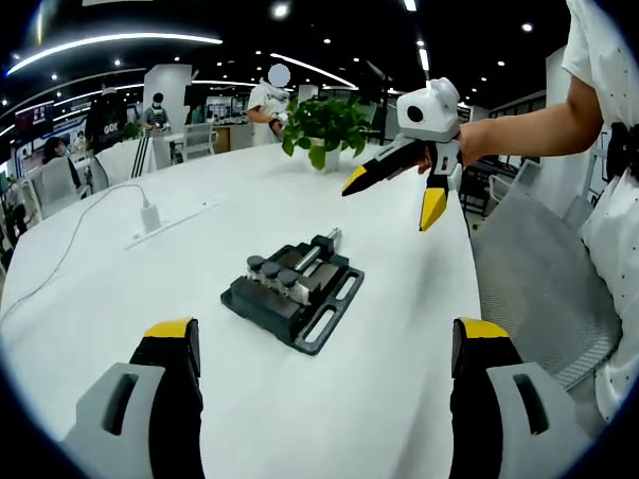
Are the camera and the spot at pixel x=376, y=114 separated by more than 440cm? No.
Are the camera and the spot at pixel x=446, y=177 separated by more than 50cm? No.
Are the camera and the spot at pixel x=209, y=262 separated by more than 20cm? Yes.
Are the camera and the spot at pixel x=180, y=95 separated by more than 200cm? Yes.
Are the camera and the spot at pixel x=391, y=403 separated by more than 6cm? Yes.
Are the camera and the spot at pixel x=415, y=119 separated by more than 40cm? No.
